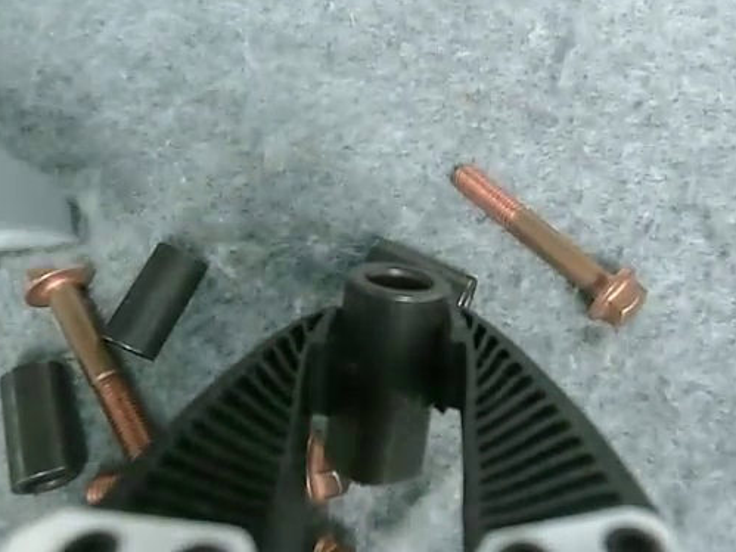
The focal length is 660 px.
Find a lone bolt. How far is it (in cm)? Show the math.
Position in the image: (547, 247)
Opposite edges: (486, 174), (631, 313)
Size in pixels = √((631 - 486)² + (313 - 174)²) = 201 px
Physical size ≈ 6.8 cm
Depth = focal length · physical size / size in pixels = 660 · 6.8 / 201 = 22.3 cm
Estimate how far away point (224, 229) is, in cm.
22.9
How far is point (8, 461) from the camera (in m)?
0.186
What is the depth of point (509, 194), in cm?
22.3
